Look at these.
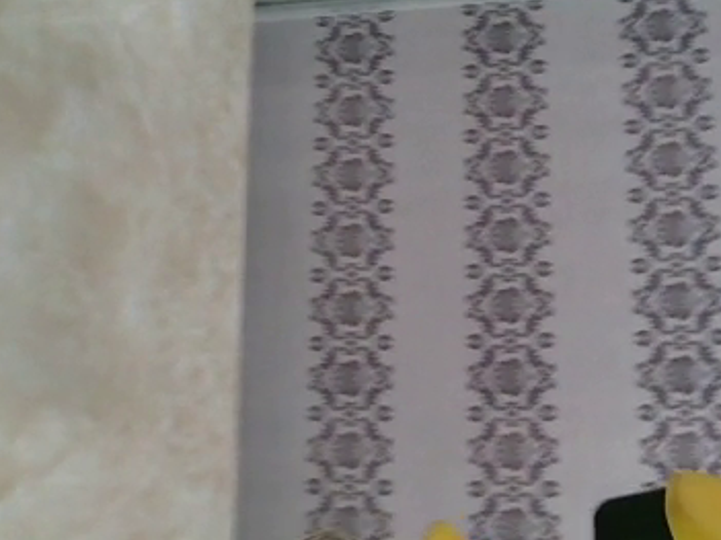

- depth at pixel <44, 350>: 35 centimetres
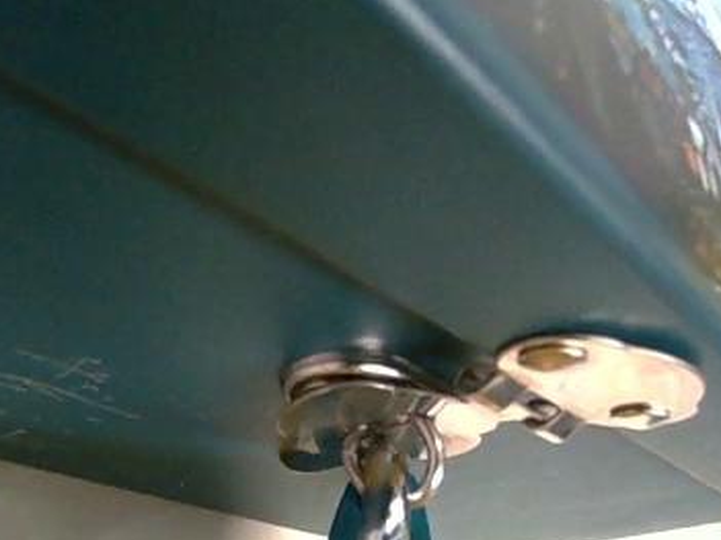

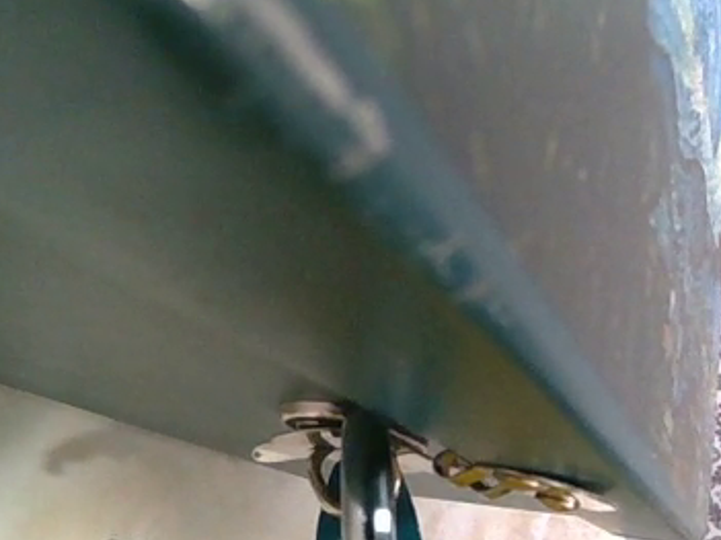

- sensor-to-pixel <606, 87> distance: 8 centimetres
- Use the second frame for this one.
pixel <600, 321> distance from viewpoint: 7 centimetres
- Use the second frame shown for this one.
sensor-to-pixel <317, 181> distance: 5 centimetres
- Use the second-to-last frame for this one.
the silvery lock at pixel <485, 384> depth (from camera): 8 centimetres
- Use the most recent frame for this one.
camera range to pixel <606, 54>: 8 centimetres
